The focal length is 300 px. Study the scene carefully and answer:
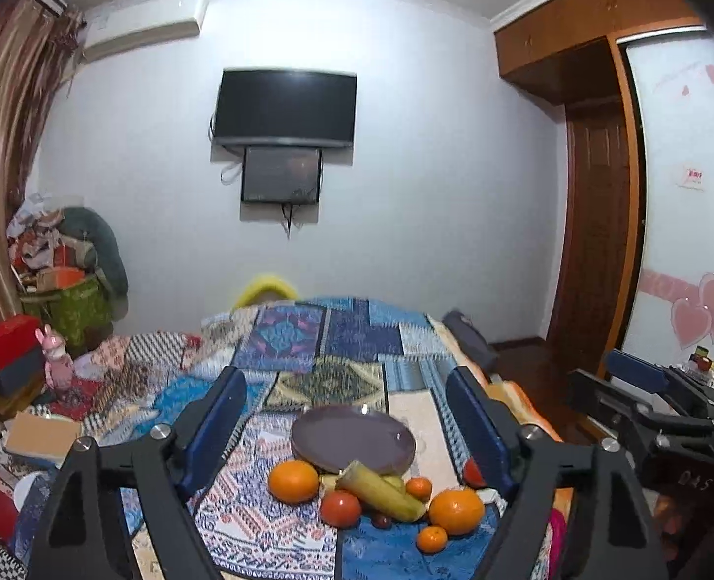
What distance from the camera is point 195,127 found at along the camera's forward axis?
1275mm

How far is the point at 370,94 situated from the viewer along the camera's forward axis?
145.3 centimetres

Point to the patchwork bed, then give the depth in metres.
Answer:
(298,538), 0.240 metres

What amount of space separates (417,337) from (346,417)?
1.222 feet

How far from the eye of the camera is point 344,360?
27.42 inches

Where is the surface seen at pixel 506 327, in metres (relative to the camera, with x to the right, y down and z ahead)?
(1.150, 0.288, 2.119)

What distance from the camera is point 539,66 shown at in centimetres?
125.8

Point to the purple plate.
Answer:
[353,437]

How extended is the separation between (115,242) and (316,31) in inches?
65.01

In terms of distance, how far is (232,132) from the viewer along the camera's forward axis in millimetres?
1276

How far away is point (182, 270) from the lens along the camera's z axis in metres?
1.446

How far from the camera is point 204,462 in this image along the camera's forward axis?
7.9 centimetres

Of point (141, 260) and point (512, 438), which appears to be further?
point (141, 260)

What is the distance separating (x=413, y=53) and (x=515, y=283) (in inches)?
68.17

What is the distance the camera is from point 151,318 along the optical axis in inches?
57.24

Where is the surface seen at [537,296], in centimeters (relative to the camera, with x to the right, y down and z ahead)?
(146.0, 5.4, 213.3)

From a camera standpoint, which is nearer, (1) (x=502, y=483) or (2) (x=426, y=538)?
(1) (x=502, y=483)

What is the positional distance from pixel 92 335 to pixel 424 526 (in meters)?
1.305
